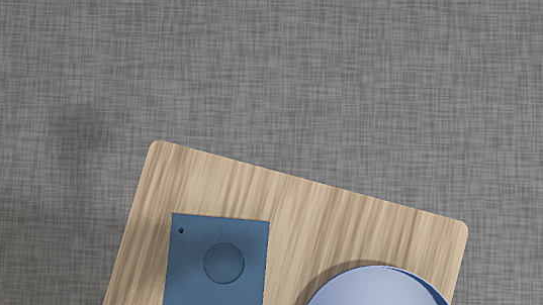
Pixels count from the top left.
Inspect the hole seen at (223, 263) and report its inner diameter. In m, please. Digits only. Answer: 0.04
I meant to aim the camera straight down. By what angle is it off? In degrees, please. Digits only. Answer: 10
